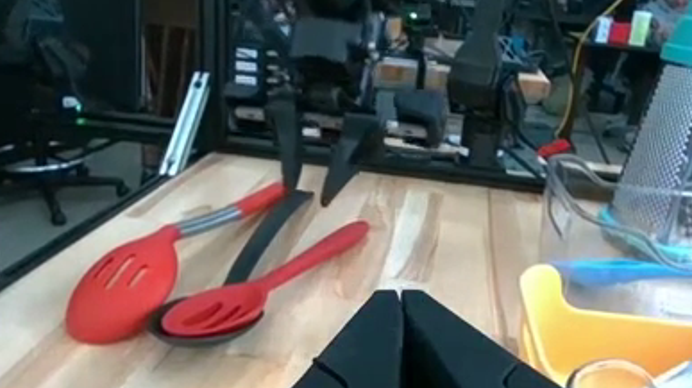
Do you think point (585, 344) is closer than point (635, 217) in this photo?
Yes

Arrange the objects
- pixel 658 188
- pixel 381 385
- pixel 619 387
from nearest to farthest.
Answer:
pixel 381 385 < pixel 619 387 < pixel 658 188

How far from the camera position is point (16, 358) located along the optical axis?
0.372 metres

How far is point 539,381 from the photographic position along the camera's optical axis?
0.228ft

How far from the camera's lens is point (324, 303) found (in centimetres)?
46.0

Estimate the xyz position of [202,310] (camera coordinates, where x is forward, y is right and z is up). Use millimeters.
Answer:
(404, -100, -81)

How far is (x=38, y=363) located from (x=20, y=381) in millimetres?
17

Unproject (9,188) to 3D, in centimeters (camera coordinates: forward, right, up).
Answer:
(302.6, -173.7, 2.6)

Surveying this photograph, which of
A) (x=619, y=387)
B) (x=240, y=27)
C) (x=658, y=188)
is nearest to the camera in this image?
(x=619, y=387)

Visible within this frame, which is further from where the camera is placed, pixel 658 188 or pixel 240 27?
pixel 240 27

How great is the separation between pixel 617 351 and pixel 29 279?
0.442m

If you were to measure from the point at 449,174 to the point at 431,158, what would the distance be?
39mm

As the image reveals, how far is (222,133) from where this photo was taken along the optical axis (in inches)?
33.09

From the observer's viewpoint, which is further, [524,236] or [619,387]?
[524,236]

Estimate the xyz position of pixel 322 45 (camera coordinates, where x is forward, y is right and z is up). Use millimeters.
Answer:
(454, -18, 114)

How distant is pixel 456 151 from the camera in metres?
0.772

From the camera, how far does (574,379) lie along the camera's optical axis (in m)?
0.350

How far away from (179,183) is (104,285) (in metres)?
0.309

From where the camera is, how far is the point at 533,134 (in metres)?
0.756

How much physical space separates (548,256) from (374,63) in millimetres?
255

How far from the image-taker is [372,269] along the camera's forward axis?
523mm

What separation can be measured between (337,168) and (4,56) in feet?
8.121

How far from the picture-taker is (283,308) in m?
0.450
